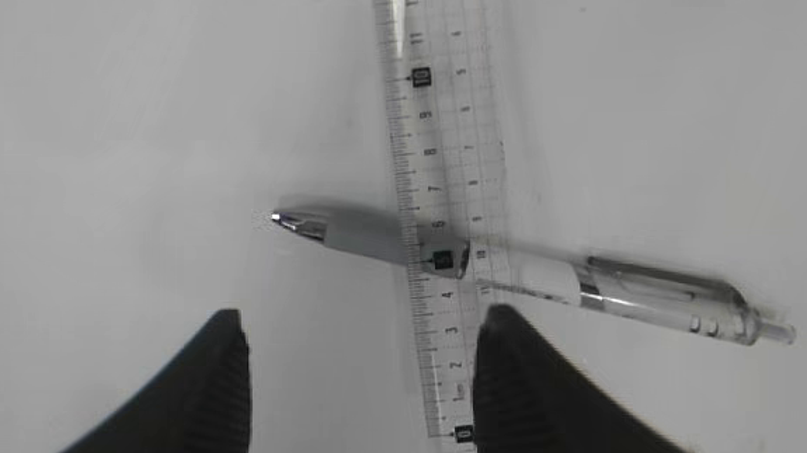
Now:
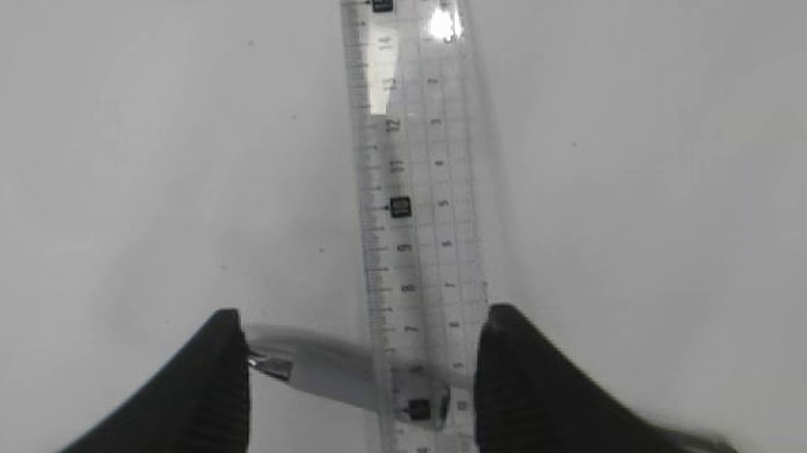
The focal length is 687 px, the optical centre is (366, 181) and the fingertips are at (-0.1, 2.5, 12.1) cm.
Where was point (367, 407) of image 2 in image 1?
[394, 260]
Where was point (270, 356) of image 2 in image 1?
[305, 220]
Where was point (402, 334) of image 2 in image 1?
[425, 193]
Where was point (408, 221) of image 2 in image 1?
[429, 90]
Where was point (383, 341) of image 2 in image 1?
[408, 201]
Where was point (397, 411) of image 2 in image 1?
[423, 262]
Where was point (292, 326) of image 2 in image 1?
[324, 192]
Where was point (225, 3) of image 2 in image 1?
out of view
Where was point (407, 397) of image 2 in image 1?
[431, 249]
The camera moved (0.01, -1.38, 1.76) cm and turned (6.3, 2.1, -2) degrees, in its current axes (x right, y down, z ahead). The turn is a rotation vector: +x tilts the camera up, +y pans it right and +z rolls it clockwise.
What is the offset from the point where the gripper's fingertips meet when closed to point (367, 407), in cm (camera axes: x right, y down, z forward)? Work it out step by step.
Same point in image 1: (394, 260)
Lens distortion: small
With the camera's turn undone = (394, 260) rotated by (-6.3, -2.1, 2) degrees = (365, 338)
Parallax in y = 338 − 407 = -69 px
Pixels from centre = 338 − 181 = 157 px
Depth = (focal length × move down − pixels from centre × move ahead) / parallax = (687 × (-1.38) − 157 × 1.76) / (-69) = (-948.06 − 276.32) / (-69) = -1224.38 / (-69) = 17.7 cm
Right of the camera = (x − centre x) × depth / focal length = (367 − 366) × 17.7 / 687 = 0.0 cm
Down from the camera = (y − centre y) × depth / focal length = (407 − 181) × 17.7 / 687 = 5.8 cm
Offset = (right, down, depth) − fingertips = (0.0, 5.8, 17.7) − (-0.1, 2.5, 12.1) = (0.1, 3.3, 5.6) cm
Would the fingertips close on that exact spot? no
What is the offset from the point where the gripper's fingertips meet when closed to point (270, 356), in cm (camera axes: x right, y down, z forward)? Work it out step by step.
Same point in image 1: (305, 220)
Lens distortion: small
With the camera's turn undone = (305, 220) rotated by (-6.3, -2.1, 2) degrees = (276, 294)
Parallax in y = 294 − 356 = -62 px
Pixels from centre = 294 − 181 = 113 px
Depth = (focal length × move down − pixels from centre × move ahead) / parallax = (687 × (-1.38) − 113 × 1.76) / (-62) = (-948.06 − 198.88) / (-62) = -1146.94 / (-62) = 18.5 cm
Right of the camera = (x − centre x) × depth / focal length = (270 − 366) × 18.5 / 687 = -2.6 cm
Down from the camera = (y − centre y) × depth / focal length = (356 − 181) × 18.5 / 687 = 4.7 cm
Offset = (right, down, depth) − fingertips = (-2.6, 4.7, 18.5) − (-0.1, 2.5, 12.1) = (-2.5, 2.2, 6.4) cm
Would the fingertips close on that exact spot? no
